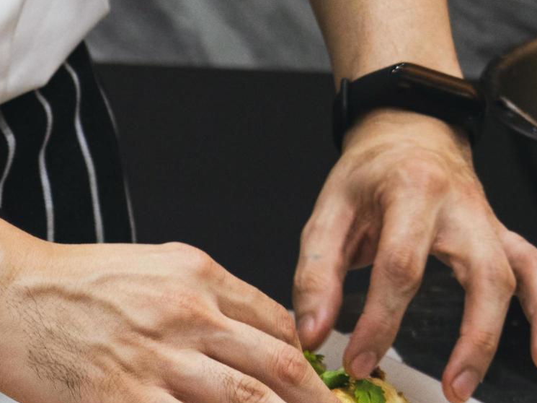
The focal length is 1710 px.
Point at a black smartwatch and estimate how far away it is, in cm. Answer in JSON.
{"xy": [409, 97], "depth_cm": 81.1}
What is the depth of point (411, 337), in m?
0.902
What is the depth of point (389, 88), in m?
0.810
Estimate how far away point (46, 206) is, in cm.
83.5
